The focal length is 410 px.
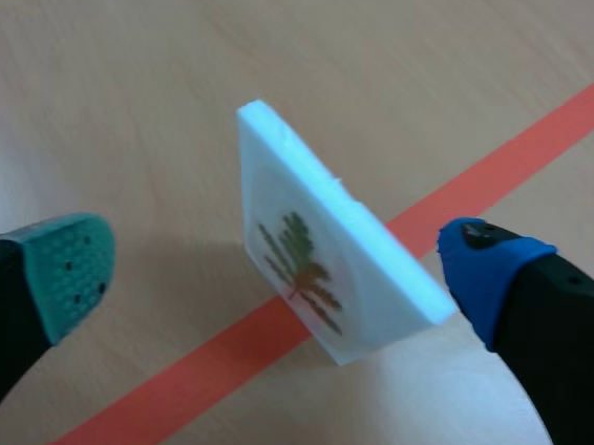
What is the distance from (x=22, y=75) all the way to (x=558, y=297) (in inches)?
9.18

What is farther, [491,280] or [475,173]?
[475,173]

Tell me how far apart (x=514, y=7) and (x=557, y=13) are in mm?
28

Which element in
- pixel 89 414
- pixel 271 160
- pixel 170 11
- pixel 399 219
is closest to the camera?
pixel 271 160

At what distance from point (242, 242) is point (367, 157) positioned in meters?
0.071

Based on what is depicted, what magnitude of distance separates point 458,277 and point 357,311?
0.027 meters

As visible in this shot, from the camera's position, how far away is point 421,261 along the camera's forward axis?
17.4 cm

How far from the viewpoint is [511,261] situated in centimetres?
8.3

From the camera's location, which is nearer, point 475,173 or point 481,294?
point 481,294

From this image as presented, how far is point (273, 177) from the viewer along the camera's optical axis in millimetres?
93

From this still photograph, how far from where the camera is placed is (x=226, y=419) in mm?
146

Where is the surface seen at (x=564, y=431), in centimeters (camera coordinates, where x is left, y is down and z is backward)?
(-4.8, 3.8, -7.2)

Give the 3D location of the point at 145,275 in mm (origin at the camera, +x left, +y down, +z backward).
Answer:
(60, 21, -164)

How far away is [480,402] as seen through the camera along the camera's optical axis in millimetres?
153

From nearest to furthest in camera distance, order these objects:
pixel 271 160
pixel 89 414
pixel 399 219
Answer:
pixel 271 160 < pixel 89 414 < pixel 399 219

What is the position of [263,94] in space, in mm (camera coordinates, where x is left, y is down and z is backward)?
(16, -63, -203)

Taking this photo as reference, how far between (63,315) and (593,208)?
0.221m

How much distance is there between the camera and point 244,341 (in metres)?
0.157

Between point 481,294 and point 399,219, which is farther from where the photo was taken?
point 399,219

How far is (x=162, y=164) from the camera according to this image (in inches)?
7.25

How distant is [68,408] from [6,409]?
0.066 feet

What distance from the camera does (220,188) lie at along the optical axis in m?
0.181

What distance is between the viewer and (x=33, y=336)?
9.5 cm
